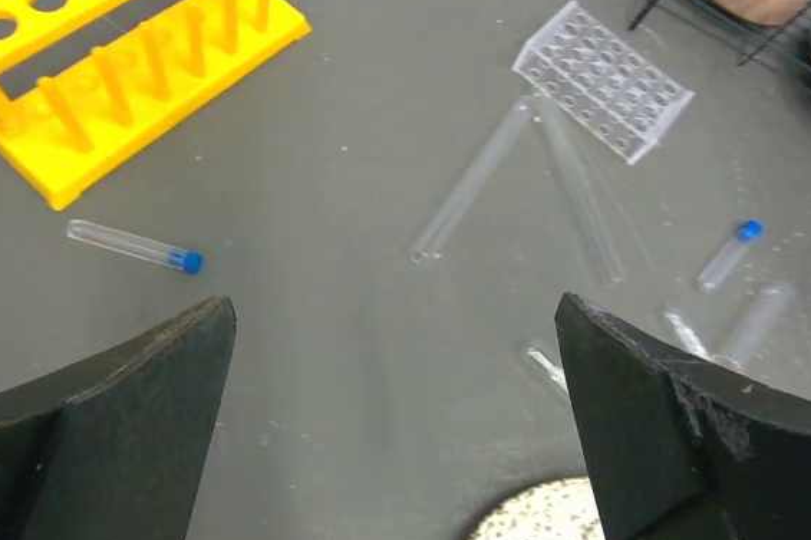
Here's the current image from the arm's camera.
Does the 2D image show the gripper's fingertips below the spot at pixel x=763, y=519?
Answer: No.
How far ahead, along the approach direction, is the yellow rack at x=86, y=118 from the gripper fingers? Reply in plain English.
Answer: Roughly 0.215 meters.
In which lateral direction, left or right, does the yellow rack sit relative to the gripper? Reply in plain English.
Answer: I'm going with left.
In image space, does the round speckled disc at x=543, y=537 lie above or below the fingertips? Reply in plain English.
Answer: In the frame, the round speckled disc at x=543, y=537 is below the fingertips.
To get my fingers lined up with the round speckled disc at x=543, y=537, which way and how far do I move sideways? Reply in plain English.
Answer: Should be 0.092 meters right.
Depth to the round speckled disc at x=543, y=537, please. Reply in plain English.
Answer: About 0.334 meters from the camera.
